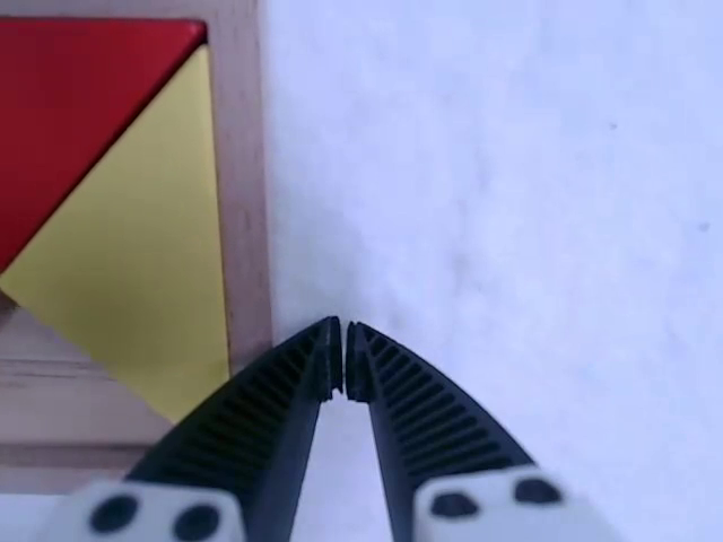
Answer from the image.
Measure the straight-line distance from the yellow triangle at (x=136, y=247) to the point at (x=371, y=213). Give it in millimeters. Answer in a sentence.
Between the yellow triangle at (x=136, y=247) and the point at (x=371, y=213), the distance is 49 mm.
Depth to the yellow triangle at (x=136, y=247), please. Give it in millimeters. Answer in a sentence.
The yellow triangle at (x=136, y=247) is at a depth of 105 mm.
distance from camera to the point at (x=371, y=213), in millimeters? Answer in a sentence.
Judging by eye, the point at (x=371, y=213) is 111 mm from the camera.
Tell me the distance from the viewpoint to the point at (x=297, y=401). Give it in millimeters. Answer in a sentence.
The scene depth at the point at (x=297, y=401) is 99 mm.
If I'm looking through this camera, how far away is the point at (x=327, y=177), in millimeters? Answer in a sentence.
The point at (x=327, y=177) is at a depth of 108 mm.
